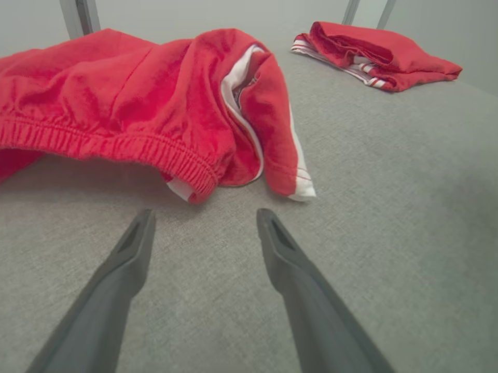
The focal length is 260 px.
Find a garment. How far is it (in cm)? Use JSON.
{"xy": [383, 58], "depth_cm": 30.1}
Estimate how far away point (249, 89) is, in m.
0.151
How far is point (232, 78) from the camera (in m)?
0.152
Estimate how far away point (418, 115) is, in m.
0.271
